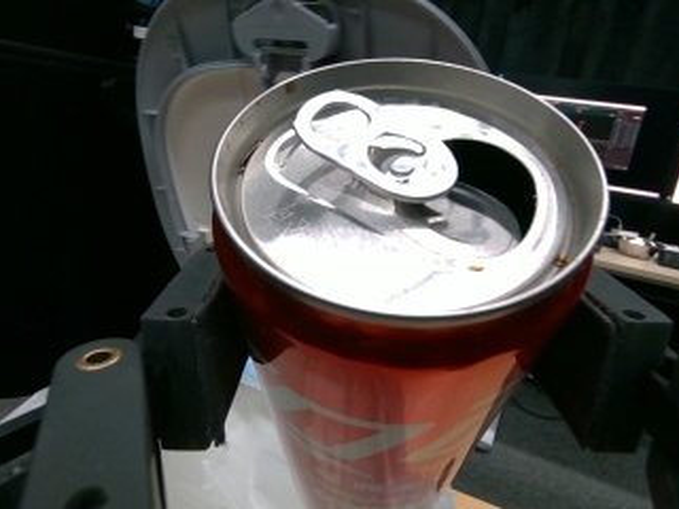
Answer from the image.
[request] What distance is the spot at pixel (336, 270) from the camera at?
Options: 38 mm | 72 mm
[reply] 72 mm
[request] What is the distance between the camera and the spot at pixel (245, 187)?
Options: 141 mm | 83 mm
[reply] 83 mm
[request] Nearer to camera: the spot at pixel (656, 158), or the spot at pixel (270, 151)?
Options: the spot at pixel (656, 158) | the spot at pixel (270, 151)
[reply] the spot at pixel (270, 151)
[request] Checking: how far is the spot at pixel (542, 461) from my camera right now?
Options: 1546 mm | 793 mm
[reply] 1546 mm
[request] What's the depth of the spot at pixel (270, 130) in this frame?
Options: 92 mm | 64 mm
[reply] 92 mm
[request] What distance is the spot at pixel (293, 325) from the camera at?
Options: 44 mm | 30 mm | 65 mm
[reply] 65 mm
